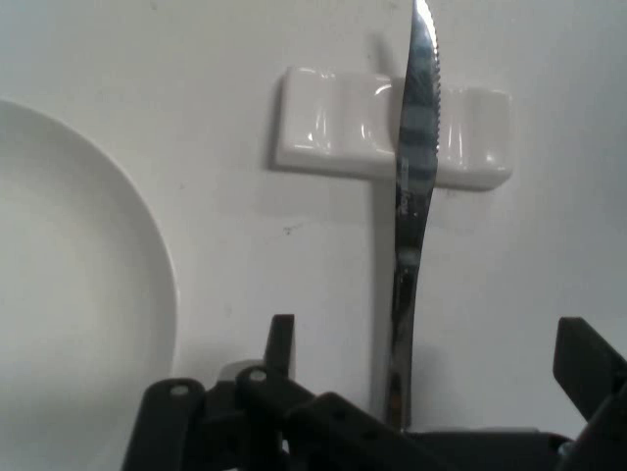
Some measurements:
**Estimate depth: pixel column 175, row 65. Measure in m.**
0.255

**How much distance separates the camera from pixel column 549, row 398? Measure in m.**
0.252

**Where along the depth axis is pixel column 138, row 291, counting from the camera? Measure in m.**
0.232

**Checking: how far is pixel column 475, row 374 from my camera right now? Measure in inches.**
9.9

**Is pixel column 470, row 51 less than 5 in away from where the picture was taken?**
No.

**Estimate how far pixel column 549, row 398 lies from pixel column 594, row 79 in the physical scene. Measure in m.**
0.143

